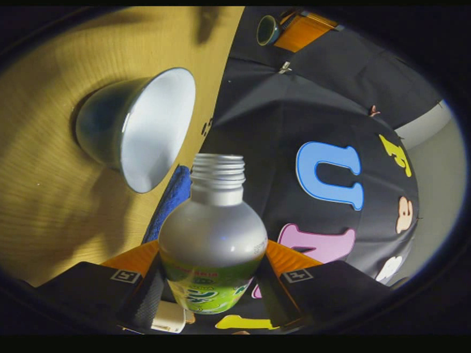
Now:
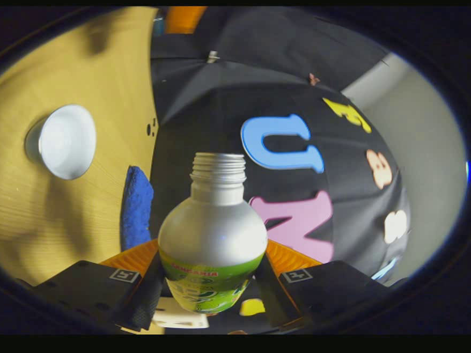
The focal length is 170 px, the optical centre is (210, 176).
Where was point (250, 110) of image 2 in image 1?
[309, 132]
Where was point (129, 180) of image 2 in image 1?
[174, 181]
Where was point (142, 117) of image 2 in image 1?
[205, 115]
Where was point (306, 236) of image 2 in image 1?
hidden
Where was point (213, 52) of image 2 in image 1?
[287, 63]
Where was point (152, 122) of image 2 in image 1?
[208, 121]
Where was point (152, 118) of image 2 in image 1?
[210, 117]
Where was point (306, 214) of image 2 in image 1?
[328, 248]
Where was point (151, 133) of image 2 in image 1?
[204, 132]
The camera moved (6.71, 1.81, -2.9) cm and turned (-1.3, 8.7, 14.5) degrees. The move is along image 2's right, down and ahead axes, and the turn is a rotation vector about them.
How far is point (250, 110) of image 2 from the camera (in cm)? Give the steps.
Same point in image 1: (309, 132)
Lens distortion: too large to triangulate
Estimated depth ≈ 56.3 cm
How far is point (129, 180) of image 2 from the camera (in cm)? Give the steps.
Same point in image 1: (174, 181)
Lens distortion: too large to triangulate
Estimated depth ≈ 37.6 cm
